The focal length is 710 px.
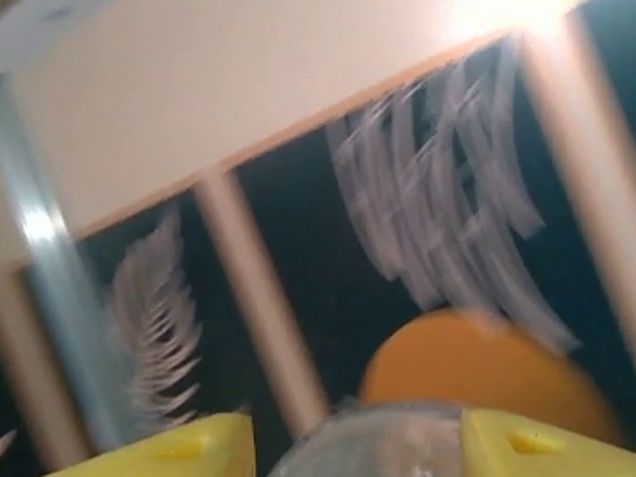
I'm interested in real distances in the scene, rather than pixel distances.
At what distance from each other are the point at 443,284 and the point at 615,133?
186mm

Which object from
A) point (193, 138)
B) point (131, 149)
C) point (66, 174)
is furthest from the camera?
point (66, 174)

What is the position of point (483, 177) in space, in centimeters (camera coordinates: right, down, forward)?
(12.9, -4.8, 54.7)

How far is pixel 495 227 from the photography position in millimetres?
553

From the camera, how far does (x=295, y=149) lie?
2.083ft

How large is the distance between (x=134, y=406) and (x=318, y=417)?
0.26m

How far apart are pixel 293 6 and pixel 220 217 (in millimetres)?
222

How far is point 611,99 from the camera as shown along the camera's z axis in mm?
480

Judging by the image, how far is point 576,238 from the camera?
1.707ft

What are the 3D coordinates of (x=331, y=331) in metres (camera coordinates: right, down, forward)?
(0.013, 0.086, 0.668)

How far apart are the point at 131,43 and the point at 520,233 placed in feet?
1.41

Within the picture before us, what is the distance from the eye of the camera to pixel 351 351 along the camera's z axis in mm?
663

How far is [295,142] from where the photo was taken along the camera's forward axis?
63.2 centimetres

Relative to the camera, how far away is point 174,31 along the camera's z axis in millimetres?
675

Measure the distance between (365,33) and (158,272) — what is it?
360 millimetres

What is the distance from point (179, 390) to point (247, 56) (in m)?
0.39

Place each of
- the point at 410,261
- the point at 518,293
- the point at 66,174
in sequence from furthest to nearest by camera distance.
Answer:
the point at 66,174 → the point at 410,261 → the point at 518,293

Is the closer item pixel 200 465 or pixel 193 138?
pixel 200 465

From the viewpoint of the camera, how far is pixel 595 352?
1.764ft

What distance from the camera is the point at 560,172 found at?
51.3 cm

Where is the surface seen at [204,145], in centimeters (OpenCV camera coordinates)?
(-11.1, -9.2, 69.2)

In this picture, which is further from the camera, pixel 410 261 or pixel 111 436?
pixel 111 436

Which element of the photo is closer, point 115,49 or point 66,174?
point 115,49
